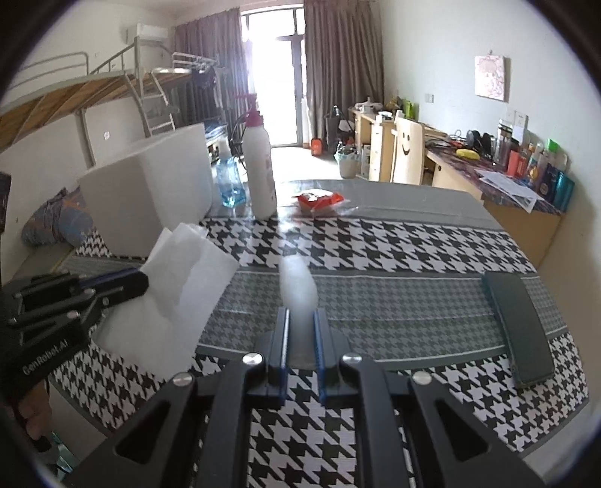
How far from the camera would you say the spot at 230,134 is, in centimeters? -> 314.2 cm
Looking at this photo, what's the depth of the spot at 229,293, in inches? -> 9.6 in
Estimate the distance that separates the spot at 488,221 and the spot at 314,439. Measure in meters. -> 0.471 m
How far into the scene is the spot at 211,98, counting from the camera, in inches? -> 113.5 in
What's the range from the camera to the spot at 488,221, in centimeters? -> 34.4 cm
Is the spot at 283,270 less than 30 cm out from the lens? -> yes
